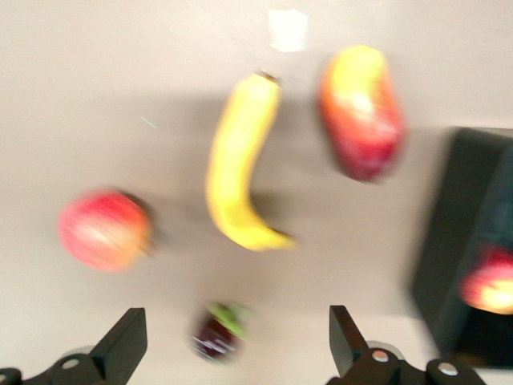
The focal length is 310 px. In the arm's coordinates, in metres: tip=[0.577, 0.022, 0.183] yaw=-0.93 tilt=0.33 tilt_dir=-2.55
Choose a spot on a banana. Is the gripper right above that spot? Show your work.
Banana: pixel (240, 168)
Spot straight below the gripper: (251, 181)
Gap right in the picture ≈ -0.008 m
Gap up in the picture ≈ 0.027 m
Picture right, in the arm's axes = (cos(yaw), sin(yaw)) = (cos(-0.93), sin(-0.93)) = (0.598, -0.802)
Picture up, in the arm's axes = (-sin(yaw), cos(yaw)) = (0.802, 0.598)
Move = gap right × picture right + gap up × picture up = -0.008 × (0.598, -0.802) + 0.027 × (0.802, 0.598) = (0.017, 0.023) m
Goal = tip + move = (0.577, 0.022) + (0.017, 0.023) = (0.594, 0.045) m
Distance to move = √(0.017² + 0.023²) = 0.029 m
Lined up (within 0.02 m)? 0.029 ≥ 0.02, so no
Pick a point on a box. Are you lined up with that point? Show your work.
Box: pixel (461, 241)
Spot straight below the gripper: (251, 181)
Gap right in the picture ≈ 0.197 m
Gap up in the picture ≈ -0.036 m
Picture right, in the arm's axes = (cos(yaw), sin(yaw)) = (cos(-0.93), sin(-0.93)) = (0.598, -0.802)
Picture up, in the arm's axes = (-sin(yaw), cos(yaw)) = (0.802, 0.598)
Move = gap right × picture right + gap up × picture up = 0.197 × (0.598, -0.802) + (-0.036) × (0.802, 0.598) = (0.089, -0.180) m
Goal = tip + move = (0.577, 0.022) + (0.089, -0.180) = (0.666, -0.158) m
Distance to move = √(0.089² + (-0.180)²) = 0.201 m
Lined up (within 0.02 m)? 0.201 ≥ 0.02, so no
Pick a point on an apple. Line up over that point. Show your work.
Apple: pixel (490, 282)
Spot straight below the gripper: (251, 181)
Gap right in the picture ≈ 0.247 m
Gap up in the picture ≈ -0.095 m
Picture right, in the arm's axes = (cos(yaw), sin(yaw)) = (cos(-0.93), sin(-0.93)) = (0.598, -0.802)
Picture up, in the arm's axes = (-sin(yaw), cos(yaw)) = (0.802, 0.598)
Move = gap right × picture right + gap up × picture up = 0.247 × (0.598, -0.802) + (-0.095) × (0.802, 0.598) = (0.072, -0.255) m
Goal = tip + move = (0.577, 0.022) + (0.072, -0.255) = (0.649, -0.233) m
Distance to move = √(0.072² + (-0.255)²) = 0.265 m
Lined up already (within 0.02 m)? 0.265 ≥ 0.02, so no
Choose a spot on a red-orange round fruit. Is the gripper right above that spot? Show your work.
Red-orange round fruit: pixel (104, 230)
Spot straight below the gripper: (251, 181)
Gap right in the picture ≈ -0.138 m
Gap up in the picture ≈ -0.023 m
Picture right, in the arm's axes = (cos(yaw), sin(yaw)) = (cos(-0.93), sin(-0.93)) = (0.598, -0.802)
Picture up, in the arm's axes = (-sin(yaw), cos(yaw)) = (0.802, 0.598)
Move = gap right × picture right + gap up × picture up = -0.138 × (0.598, -0.802) + (-0.023) × (0.802, 0.598) = (-0.101, 0.097) m
Goal = tip + move = (0.577, 0.022) + (-0.101, 0.097) = (0.476, 0.119) m
Distance to move = √((-0.101)² + 0.097²) = 0.140 m
Lined up (within 0.02 m)? 0.140 ≥ 0.02, so no
